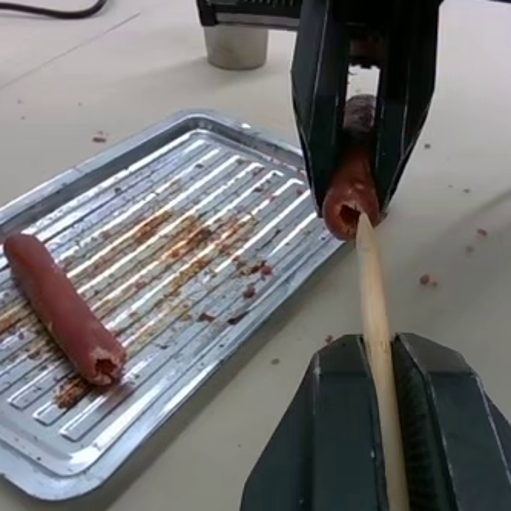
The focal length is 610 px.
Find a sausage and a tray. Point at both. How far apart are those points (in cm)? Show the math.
Sausage: pixel (95, 353), depth ≈ 21.1 cm
Tray: pixel (187, 230), depth ≈ 28.5 cm
Difference across the image ≈ 5.7 cm
Depth difference = 28.5 - 21.1 = 7.4 cm
Straight-line distance = √(difference across the image² + depth difference²) = √(5.7² + 7.4²) = 9.3 cm
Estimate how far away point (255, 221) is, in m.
0.296
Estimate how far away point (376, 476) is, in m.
0.063
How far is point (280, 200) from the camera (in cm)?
31.3
